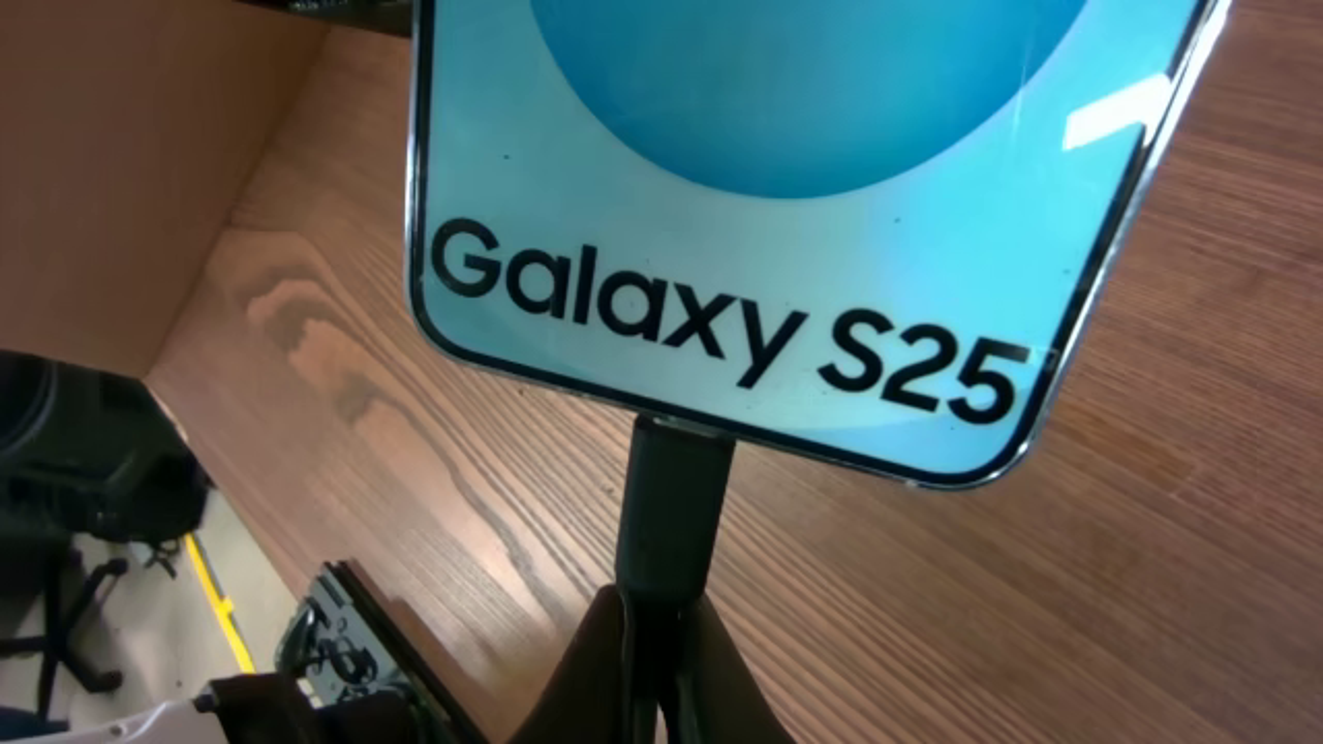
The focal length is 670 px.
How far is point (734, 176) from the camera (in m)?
0.066
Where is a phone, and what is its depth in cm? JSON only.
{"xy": [774, 205], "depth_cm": 6.6}
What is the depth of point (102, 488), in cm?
167.4
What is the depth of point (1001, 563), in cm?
32.3
